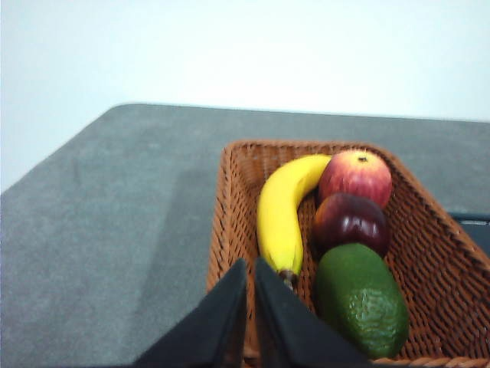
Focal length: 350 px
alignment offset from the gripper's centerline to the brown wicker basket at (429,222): 152 mm right, then 65 mm down
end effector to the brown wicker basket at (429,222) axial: 164 mm
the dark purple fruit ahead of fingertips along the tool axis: 148 mm
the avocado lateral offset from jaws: 68 mm right
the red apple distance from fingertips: 230 mm
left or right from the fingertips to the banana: right
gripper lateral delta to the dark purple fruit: 81 mm right
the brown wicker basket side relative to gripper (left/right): right
